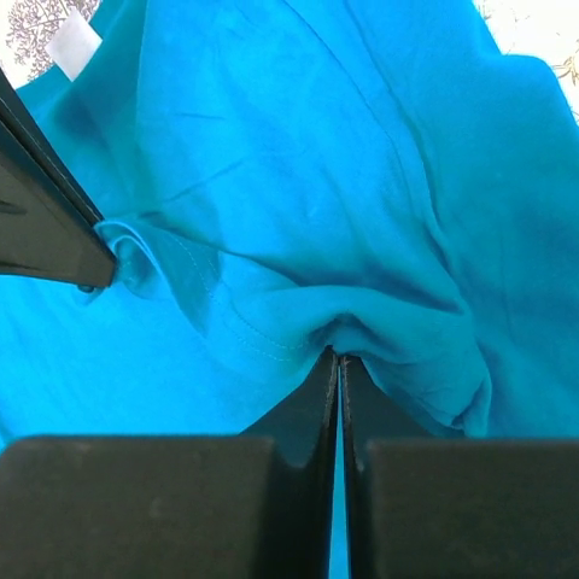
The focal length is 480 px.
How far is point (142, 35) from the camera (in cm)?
18.7
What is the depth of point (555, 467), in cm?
3.3
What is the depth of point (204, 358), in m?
0.198
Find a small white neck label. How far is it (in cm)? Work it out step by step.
Position in the image: (74, 45)
Edges: (59, 66), (88, 23)
Size in the image = sqrt((88 - 59)^2 + (66 - 23)^2) = 52 px
Physical size ≈ 2.4 cm
Depth = focal length * physical size / size in the image = 480 * 2.4 / 52 = 22.2 cm
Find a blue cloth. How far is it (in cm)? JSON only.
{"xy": [315, 174], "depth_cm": 16.5}
